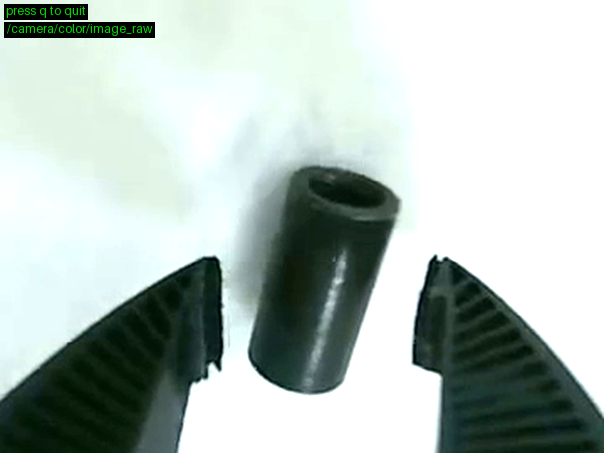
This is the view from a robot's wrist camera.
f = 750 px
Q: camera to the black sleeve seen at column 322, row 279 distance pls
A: Maybe 13.0 cm.
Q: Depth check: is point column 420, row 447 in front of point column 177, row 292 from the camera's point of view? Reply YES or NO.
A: NO
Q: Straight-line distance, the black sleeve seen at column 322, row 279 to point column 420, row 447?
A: 6.6 cm or so.
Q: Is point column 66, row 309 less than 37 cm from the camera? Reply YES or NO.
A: YES
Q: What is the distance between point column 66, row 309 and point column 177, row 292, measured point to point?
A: Roughly 4.7 cm in a straight line.
